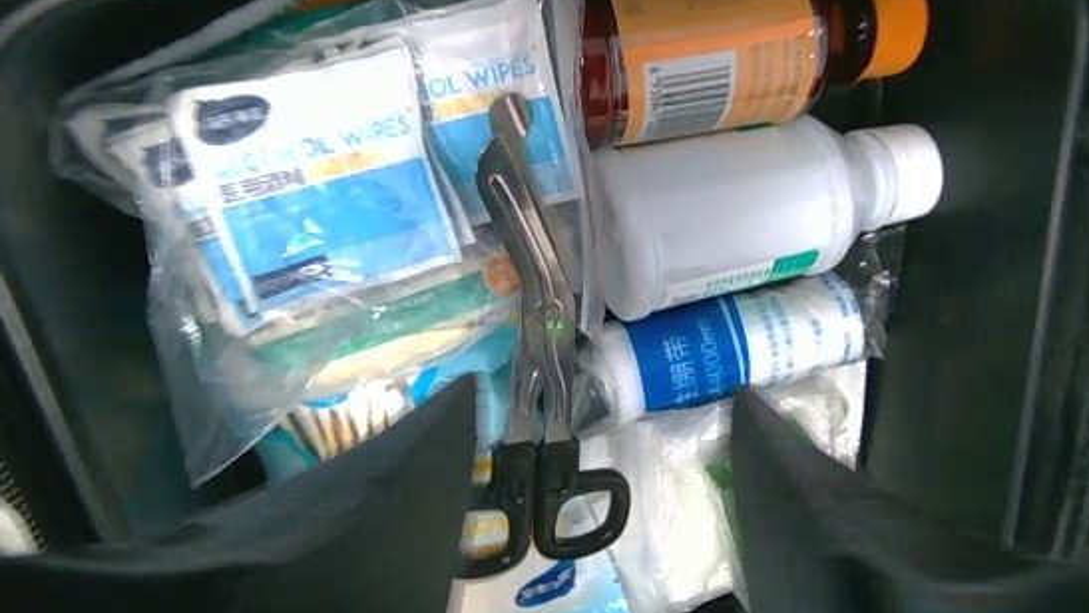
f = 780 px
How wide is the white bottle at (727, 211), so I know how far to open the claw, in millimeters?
Something like 40 millimeters.
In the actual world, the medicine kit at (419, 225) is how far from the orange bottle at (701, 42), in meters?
Roughly 0.076 meters.
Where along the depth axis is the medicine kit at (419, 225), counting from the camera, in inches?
Around 6.9 inches.
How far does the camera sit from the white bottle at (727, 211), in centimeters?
About 19.7 centimeters from the camera.
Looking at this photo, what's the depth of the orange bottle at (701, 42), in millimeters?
Approximately 174 millimeters.
